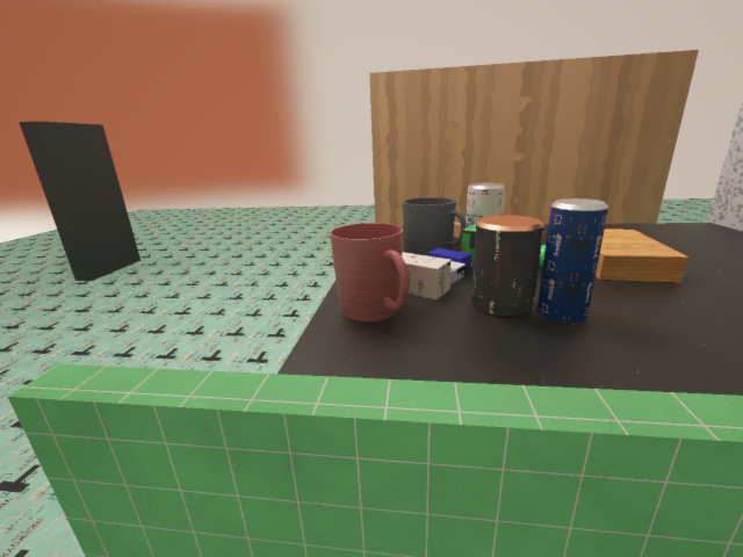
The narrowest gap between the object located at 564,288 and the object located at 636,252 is 12.9 centimetres.
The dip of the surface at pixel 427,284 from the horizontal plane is 90 deg.
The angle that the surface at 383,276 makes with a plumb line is 4 deg.
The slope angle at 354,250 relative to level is 89 deg.
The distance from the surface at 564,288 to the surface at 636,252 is 22.2 centimetres.
